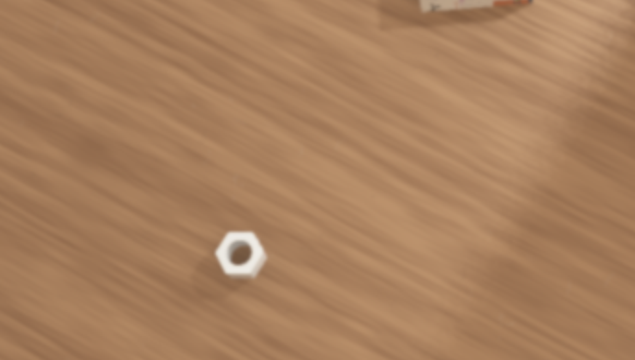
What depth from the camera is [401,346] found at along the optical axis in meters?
0.830

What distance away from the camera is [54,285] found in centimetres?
87.6

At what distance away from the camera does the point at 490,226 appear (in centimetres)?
84.3

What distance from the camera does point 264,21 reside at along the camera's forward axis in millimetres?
909
